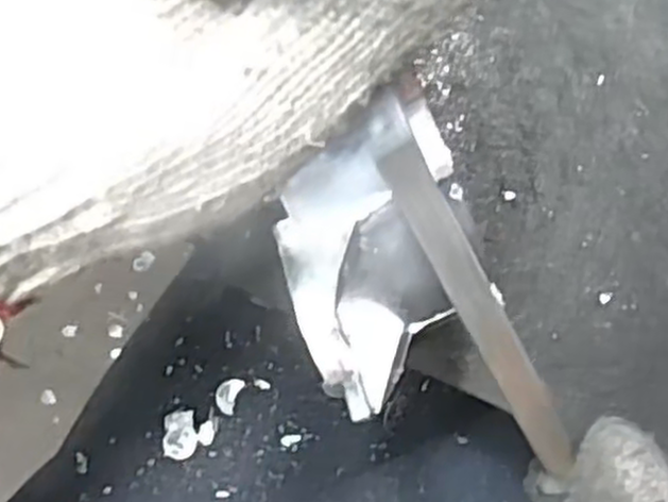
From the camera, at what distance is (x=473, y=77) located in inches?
11.98

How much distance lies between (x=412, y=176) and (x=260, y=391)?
0.223 metres

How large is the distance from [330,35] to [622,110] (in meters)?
0.201

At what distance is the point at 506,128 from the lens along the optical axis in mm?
304

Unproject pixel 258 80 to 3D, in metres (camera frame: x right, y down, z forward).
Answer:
(-0.012, -0.029, 0.140)

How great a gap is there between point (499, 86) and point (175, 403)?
198 millimetres

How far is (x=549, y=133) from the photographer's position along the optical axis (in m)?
0.303

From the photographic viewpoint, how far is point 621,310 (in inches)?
11.85

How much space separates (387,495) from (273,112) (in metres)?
0.242

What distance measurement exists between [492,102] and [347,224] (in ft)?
0.498

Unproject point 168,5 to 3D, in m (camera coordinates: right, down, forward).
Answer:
(-0.026, -0.040, 0.134)

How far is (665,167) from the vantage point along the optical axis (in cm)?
30.0

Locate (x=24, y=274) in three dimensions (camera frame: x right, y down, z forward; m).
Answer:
(-0.061, 0.004, 0.178)

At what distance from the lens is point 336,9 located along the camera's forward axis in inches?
5.33

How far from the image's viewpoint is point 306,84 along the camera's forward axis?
14.1cm

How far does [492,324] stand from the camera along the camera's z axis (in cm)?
18.3

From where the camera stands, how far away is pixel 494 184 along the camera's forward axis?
0.304 metres
